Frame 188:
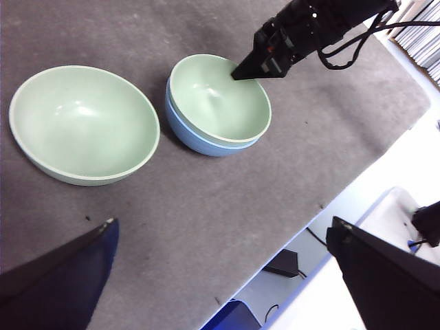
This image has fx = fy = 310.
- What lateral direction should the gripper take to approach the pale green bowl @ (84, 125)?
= left
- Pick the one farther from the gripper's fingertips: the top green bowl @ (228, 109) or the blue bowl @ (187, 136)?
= top green bowl
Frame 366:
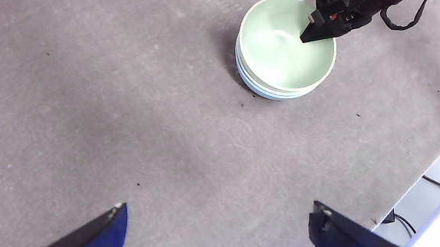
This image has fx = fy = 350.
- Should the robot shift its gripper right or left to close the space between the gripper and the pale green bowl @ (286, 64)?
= right
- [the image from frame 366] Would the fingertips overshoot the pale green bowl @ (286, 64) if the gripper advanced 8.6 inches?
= Nope.
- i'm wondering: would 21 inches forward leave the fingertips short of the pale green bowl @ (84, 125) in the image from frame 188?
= Nope.
